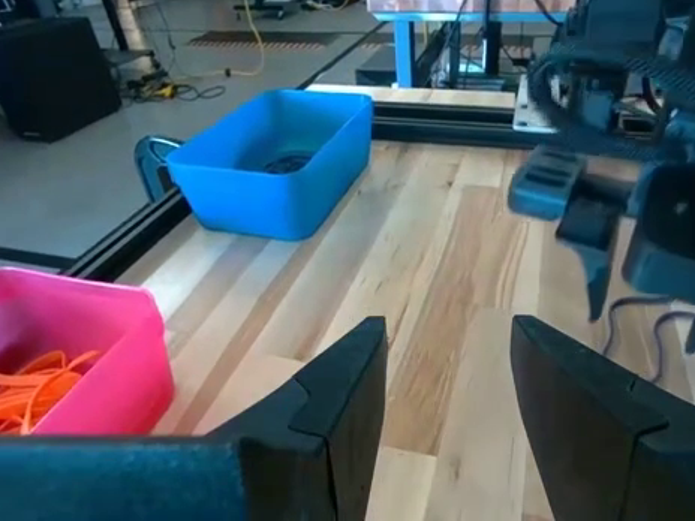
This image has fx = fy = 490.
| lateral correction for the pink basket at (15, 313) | left 25.0 centimetres |
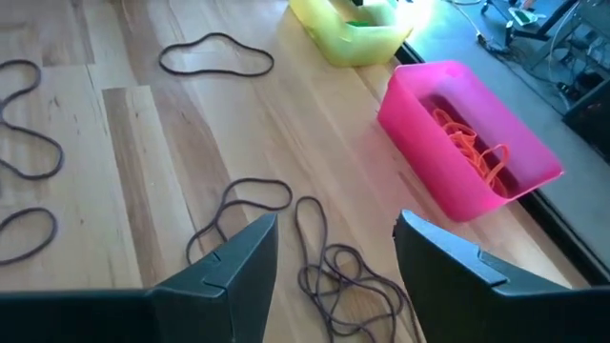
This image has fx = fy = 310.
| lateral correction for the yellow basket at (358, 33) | right 4.9 centimetres |
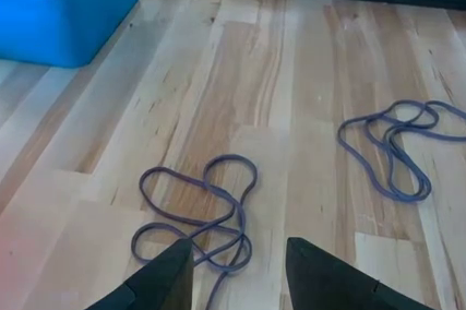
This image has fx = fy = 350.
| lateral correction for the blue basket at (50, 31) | left 14.5 centimetres |
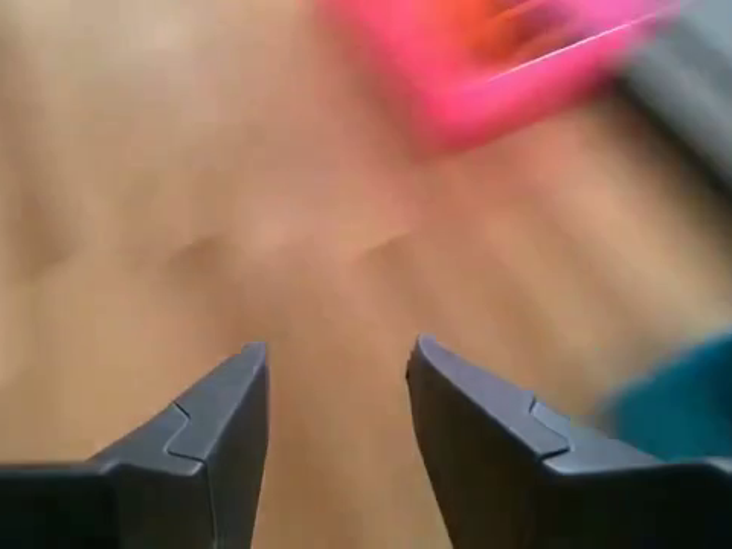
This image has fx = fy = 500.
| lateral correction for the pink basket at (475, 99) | right 7.3 centimetres |
